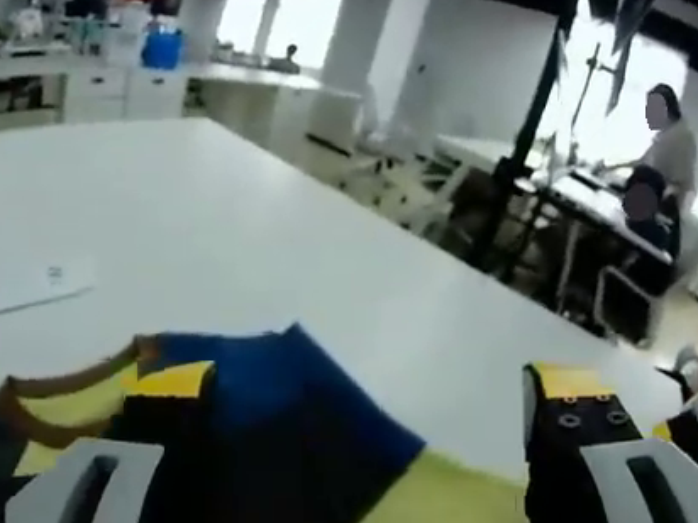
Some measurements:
Please compute the straight-line distance between the point at 437,80 and the point at 238,457. Use mm. Number only.
Answer: 4547
Tell me the distance from the camera to the point at 238,457. Use mm. Number only.
Answer: 190
Where along the depth axis is the point at 437,80, counting from the camera, in mm? Number only.
Answer: 3919
Is the point at 243,126 located more distant from the camera compared to the point at 444,361? Yes or no?
Answer: yes
Which of the two, the point at 375,137 or the point at 310,302, is further from the camera?
Answer: point at 375,137
Estimate the distance that separates the point at 243,126 and the point at 444,361. Use mm. Number only.
Answer: 2960
